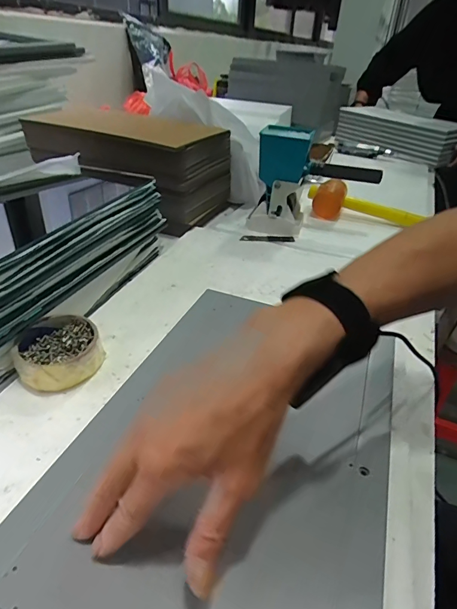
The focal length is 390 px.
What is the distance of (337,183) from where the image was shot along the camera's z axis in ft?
2.766

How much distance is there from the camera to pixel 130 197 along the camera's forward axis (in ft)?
1.885

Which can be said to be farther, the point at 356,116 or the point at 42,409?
the point at 356,116

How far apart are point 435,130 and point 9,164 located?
1568 mm

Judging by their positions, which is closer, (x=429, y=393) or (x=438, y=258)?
(x=438, y=258)

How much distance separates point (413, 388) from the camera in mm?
452

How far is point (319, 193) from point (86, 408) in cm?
69.1

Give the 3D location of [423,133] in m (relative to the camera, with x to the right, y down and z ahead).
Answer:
(0.793, -0.698, 1.592)

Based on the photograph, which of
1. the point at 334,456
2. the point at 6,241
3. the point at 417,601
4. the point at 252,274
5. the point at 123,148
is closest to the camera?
the point at 417,601

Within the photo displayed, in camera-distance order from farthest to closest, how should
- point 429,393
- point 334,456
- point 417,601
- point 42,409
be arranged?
point 429,393 > point 42,409 > point 334,456 > point 417,601

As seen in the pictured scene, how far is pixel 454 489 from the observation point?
1306mm

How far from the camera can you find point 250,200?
3.019ft

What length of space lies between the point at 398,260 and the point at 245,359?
0.126 meters

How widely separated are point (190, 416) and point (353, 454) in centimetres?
18.3

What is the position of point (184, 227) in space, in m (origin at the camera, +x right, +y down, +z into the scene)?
(-0.087, -0.153, 0.772)

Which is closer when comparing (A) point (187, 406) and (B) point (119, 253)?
(A) point (187, 406)

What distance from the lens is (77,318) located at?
442 millimetres

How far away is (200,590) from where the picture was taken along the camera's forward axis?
0.723 feet

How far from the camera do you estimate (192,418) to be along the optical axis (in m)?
0.221

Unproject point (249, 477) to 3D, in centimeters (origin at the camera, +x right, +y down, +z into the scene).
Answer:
(1.2, 10.0, 22.5)

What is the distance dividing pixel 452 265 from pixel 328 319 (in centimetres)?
10.5

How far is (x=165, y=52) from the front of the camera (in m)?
1.793

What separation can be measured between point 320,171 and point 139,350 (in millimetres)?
507
